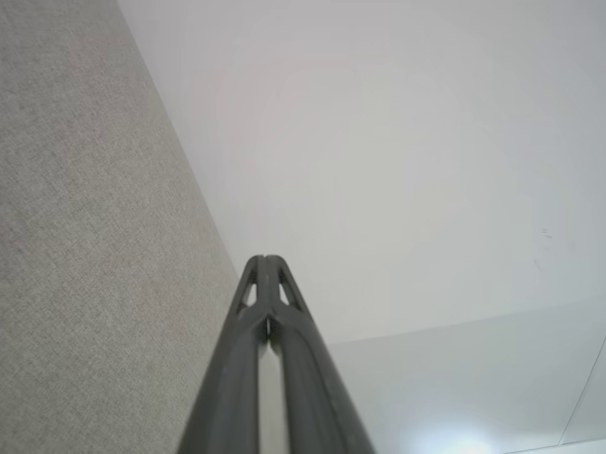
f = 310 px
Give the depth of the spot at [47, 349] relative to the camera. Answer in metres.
0.144m.
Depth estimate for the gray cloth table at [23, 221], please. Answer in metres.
0.144m.
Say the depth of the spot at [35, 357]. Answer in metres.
0.138m.
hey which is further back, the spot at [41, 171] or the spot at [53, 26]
The spot at [53, 26].
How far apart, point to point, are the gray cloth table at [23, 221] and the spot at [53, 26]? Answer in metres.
0.154m.
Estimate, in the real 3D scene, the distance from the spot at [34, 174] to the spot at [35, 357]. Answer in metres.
0.098m.
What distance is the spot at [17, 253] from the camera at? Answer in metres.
0.139m.
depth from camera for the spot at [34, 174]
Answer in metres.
0.154m.
